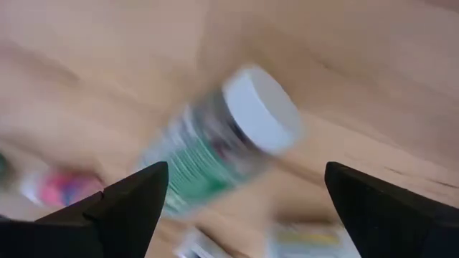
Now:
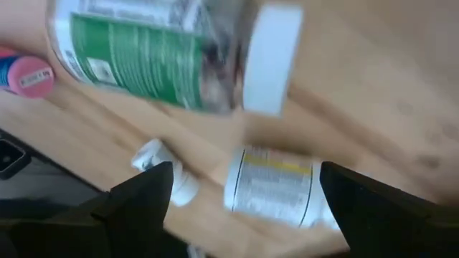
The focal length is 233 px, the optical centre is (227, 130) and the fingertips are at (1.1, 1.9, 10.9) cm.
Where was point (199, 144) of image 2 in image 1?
[232, 225]
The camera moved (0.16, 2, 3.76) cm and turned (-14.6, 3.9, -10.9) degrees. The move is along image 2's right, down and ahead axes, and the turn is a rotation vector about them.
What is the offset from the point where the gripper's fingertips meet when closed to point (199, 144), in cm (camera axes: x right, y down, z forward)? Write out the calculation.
Match in image 1: (232, 225)
Lens distortion: small, but the parallax is too slight for a reliable depth
Depth by eye ≈ 21.8 cm
Right of the camera = (x − centre x) × depth ÷ focal length = (199 − 227) × 21.8 ÷ 233 = -2.6 cm
Down from the camera = (y − centre y) × depth ÷ focal length = (144 − 130) × 21.8 ÷ 233 = 1.3 cm
Offset = (right, down, depth) − fingertips = (-2.6, 1.3, 21.8) − (1.1, 1.9, 10.9) = (-3.7, -0.6, 10.9) cm
Between the fingers? no
